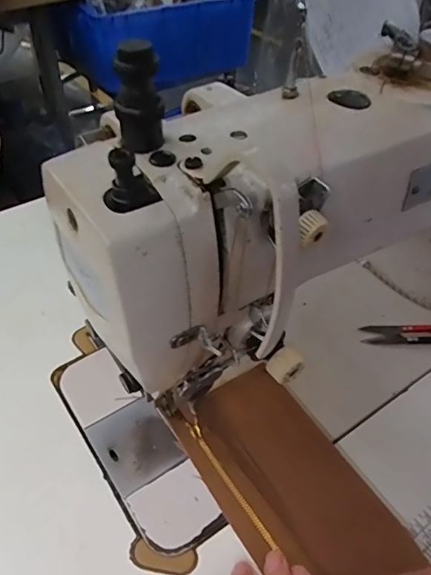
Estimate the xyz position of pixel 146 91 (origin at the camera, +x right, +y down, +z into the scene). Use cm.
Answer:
(-2.8, -7.7, 18.5)

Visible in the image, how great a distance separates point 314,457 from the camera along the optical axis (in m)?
0.33

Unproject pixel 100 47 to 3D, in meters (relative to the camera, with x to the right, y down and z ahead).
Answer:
(-0.298, -0.614, 1.212)

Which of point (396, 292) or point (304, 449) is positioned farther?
point (396, 292)

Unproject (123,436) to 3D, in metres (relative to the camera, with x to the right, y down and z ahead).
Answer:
(-0.071, 0.116, 0.340)

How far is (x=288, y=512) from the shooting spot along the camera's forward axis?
0.30 metres

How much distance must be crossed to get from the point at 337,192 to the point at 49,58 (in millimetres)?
1574

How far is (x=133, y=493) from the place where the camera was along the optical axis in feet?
1.02

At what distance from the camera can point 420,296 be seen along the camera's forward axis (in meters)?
0.44

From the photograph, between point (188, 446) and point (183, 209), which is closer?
point (183, 209)

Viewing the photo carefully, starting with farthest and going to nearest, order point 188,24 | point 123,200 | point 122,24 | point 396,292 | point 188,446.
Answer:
point 188,24, point 122,24, point 396,292, point 188,446, point 123,200

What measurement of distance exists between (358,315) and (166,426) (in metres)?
0.21

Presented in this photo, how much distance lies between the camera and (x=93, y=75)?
4.414 feet

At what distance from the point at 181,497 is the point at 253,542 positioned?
0.06 metres

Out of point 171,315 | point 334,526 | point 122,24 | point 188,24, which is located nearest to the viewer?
point 171,315

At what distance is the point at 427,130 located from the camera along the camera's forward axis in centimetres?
23.6

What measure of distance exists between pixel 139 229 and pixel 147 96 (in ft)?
0.18

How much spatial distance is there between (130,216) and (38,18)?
5.090 feet

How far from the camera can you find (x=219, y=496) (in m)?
0.31

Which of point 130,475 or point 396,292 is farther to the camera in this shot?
point 396,292

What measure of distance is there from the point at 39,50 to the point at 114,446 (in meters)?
1.54

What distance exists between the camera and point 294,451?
334 mm

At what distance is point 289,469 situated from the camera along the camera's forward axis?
1.063ft
